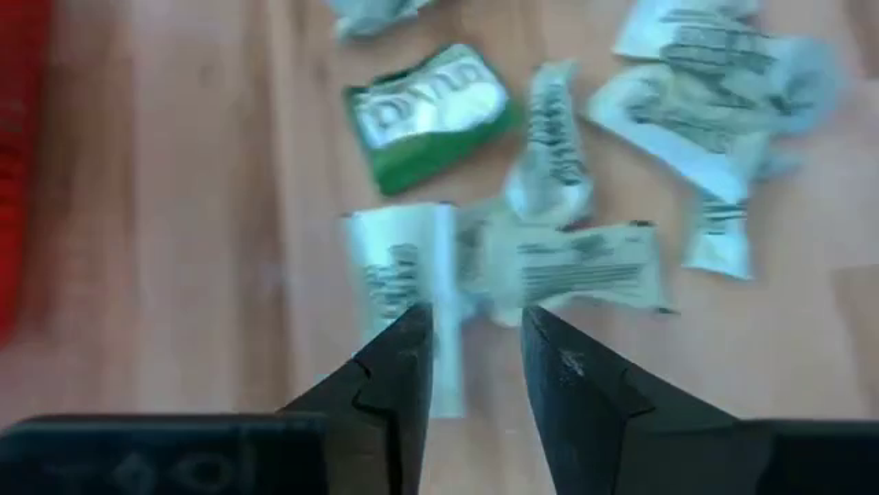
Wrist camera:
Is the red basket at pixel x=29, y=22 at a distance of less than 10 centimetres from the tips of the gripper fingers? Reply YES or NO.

NO

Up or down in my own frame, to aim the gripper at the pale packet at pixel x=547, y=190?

up

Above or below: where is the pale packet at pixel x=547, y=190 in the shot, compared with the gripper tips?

above

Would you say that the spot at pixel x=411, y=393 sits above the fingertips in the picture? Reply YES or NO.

NO

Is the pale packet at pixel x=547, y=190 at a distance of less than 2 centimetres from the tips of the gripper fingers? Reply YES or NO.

NO

